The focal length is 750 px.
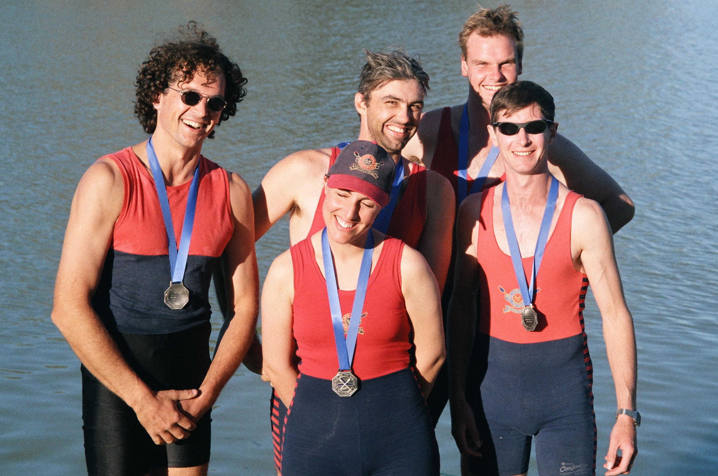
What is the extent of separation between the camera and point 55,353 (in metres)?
7.10

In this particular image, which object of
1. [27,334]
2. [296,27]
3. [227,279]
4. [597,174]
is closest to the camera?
[227,279]

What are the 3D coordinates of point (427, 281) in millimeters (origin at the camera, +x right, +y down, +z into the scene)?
(292, 186, 3193)

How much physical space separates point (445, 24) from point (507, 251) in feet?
74.7

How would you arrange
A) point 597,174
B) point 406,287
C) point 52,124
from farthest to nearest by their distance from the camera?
point 52,124 → point 597,174 → point 406,287

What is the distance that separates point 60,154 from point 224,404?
25.2ft

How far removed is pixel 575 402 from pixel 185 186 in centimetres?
208

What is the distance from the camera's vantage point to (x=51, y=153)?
12.6m

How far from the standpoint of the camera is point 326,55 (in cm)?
2002

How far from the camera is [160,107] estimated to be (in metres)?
3.58

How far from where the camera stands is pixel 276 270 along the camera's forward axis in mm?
3205

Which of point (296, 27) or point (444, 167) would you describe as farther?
point (296, 27)

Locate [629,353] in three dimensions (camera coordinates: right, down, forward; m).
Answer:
(1.24, 0.53, 3.46)

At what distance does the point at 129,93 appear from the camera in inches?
637

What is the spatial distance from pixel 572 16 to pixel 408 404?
86.8ft

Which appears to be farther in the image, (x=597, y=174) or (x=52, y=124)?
(x=52, y=124)

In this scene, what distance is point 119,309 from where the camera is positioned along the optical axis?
11.2 feet

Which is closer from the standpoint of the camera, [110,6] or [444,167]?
[444,167]

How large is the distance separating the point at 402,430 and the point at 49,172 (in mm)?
10100

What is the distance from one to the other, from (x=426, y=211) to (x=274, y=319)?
972 mm

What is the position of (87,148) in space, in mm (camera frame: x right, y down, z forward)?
(-4593, -1519, 12758)

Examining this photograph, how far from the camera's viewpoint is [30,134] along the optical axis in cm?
1355

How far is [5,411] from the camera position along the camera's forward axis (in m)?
6.27
